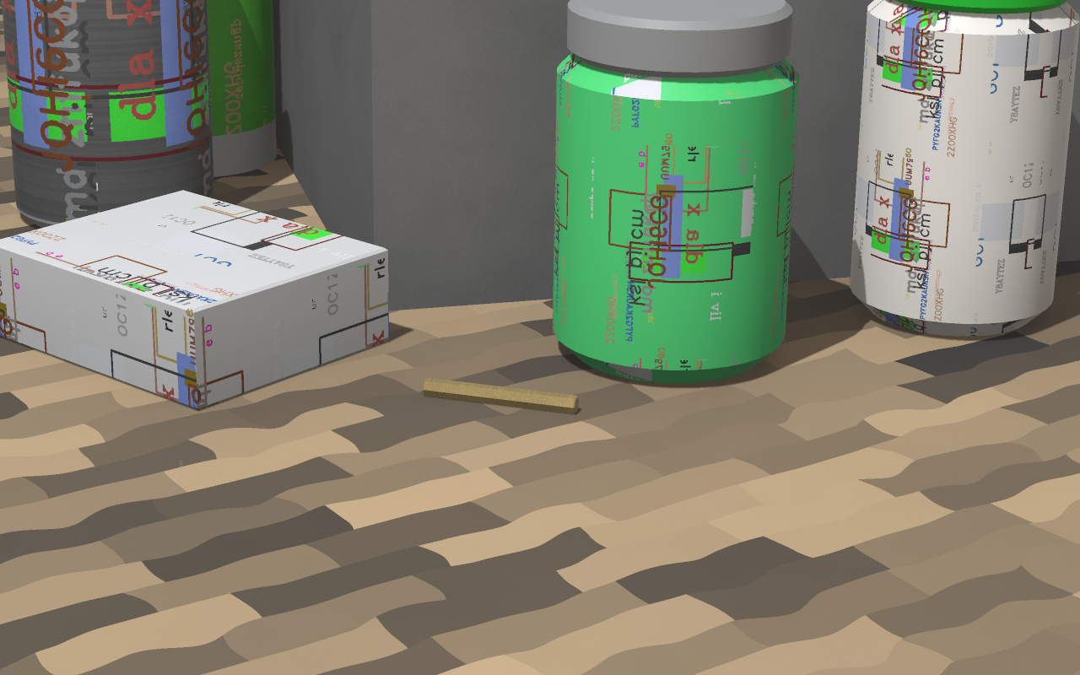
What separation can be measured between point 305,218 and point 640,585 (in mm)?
293

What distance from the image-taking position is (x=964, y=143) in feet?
2.068

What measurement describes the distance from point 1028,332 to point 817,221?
0.077 metres

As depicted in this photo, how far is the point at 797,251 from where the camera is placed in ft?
2.291

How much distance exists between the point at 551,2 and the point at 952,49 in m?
0.116

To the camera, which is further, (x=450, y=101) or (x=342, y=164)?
(x=342, y=164)

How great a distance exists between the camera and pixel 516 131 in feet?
2.170

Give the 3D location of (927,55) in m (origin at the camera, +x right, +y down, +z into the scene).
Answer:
(0.108, -0.079, 0.626)

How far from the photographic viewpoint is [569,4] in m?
0.608

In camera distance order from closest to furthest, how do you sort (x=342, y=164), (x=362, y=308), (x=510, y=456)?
(x=510, y=456), (x=362, y=308), (x=342, y=164)

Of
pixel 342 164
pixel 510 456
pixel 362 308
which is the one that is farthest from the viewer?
pixel 342 164

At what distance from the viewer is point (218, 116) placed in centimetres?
79.7

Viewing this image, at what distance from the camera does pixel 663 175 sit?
59.1 centimetres

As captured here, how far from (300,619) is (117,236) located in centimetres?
19.6

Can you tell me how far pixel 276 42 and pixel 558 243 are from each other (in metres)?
0.244

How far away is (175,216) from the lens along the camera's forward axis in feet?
2.167

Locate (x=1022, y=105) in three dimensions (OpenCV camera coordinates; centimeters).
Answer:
(13.5, -6.5, 62.8)

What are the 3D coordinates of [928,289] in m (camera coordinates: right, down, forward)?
(0.112, -0.014, 0.647)

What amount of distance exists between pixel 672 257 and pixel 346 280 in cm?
9.3

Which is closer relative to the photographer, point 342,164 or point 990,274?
point 990,274

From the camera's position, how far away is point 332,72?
0.711 meters

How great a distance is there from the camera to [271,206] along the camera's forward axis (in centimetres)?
77.0

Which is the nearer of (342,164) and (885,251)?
(885,251)
